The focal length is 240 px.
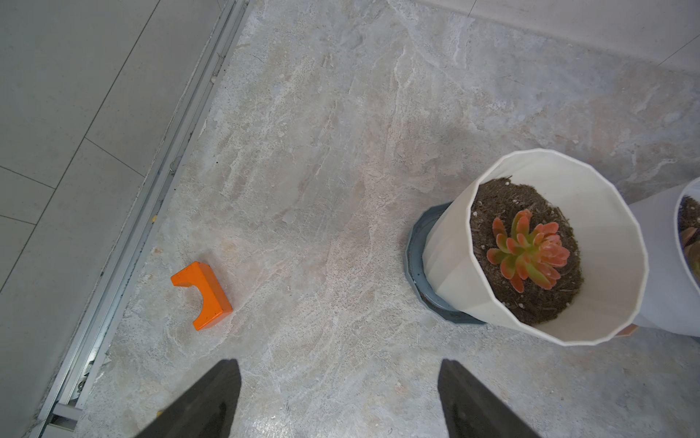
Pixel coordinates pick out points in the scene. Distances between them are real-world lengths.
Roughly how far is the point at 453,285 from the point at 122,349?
0.340 meters

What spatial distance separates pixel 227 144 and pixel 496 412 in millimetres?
353

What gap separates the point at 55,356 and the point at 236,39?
0.436m

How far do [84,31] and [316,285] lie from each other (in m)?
0.331

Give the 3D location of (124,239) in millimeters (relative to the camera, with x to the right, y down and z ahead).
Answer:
(-271, 11, 307)

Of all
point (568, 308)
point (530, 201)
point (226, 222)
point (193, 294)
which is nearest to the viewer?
point (568, 308)

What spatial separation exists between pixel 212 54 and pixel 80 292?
344mm

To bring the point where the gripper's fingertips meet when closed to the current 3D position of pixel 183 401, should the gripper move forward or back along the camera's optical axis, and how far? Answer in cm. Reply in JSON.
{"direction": "back", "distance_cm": 2.3}

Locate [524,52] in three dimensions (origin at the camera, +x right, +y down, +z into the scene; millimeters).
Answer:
(293, -264, 388)

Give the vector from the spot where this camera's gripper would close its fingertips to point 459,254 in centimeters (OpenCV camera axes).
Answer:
(9.1, -3.2, 9.2)

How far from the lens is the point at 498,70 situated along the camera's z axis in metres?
0.377

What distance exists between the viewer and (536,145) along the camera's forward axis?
0.350m

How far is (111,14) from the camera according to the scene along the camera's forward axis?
25.7 cm

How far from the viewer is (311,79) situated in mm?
352

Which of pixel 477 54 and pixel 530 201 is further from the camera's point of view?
pixel 477 54

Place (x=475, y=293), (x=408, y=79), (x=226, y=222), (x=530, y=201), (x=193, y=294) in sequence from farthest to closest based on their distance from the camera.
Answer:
(x=408, y=79), (x=226, y=222), (x=193, y=294), (x=530, y=201), (x=475, y=293)

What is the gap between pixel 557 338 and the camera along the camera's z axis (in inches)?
6.61

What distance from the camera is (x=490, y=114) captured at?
0.357 meters

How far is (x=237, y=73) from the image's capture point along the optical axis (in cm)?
34.8

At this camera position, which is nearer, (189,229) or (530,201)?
(530,201)

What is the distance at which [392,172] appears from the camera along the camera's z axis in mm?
325

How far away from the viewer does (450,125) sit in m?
0.348

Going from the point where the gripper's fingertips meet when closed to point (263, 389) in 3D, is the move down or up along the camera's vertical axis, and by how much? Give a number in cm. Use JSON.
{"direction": "down", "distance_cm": 10.6}

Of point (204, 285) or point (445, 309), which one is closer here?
point (204, 285)

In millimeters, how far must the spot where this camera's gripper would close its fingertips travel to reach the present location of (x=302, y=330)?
190

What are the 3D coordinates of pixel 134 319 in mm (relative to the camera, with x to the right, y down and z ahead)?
(-224, 91, 265)

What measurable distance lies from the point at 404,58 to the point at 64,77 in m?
0.400
